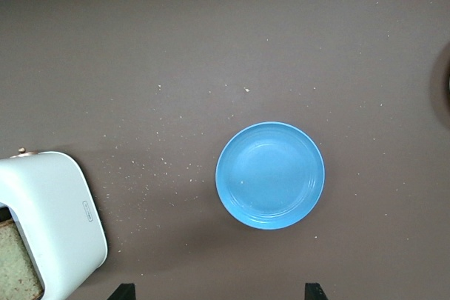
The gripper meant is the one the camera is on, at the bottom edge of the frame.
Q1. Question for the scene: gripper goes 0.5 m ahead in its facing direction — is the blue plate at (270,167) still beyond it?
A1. nope

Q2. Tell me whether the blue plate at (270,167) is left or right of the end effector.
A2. right

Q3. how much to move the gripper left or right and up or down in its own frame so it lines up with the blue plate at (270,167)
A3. right: 0.067 m, then up: 0.055 m

